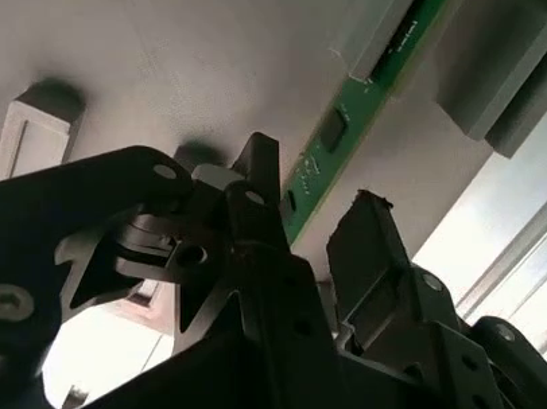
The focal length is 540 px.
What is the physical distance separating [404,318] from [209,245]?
0.145 feet

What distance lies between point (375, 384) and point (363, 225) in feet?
0.213

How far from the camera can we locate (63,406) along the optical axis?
240 mm

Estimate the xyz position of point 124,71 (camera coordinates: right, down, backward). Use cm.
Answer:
(-4.3, -3.9, -15.7)

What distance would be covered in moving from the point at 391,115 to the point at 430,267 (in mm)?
65

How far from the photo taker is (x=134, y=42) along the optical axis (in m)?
0.153

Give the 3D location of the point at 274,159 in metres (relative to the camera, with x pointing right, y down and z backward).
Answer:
(0.000, -0.012, -0.142)

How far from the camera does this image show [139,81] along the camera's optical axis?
6.22 inches

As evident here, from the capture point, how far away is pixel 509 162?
6.95 inches

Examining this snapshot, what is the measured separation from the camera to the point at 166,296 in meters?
0.185

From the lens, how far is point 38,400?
0.070 metres

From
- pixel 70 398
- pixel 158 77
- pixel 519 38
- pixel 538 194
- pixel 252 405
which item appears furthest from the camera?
pixel 70 398

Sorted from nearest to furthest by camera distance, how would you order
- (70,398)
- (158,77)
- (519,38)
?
(519,38), (158,77), (70,398)

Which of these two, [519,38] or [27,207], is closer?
[27,207]

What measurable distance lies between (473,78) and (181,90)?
3.31 inches

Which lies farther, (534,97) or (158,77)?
(158,77)

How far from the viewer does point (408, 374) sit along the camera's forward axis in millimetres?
102

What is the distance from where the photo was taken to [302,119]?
0.163 meters

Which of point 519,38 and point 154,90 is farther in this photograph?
point 154,90

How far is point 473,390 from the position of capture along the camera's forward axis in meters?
0.086

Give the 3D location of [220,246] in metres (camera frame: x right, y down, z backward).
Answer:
(-0.011, 0.009, -0.112)

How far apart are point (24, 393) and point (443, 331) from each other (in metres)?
0.071
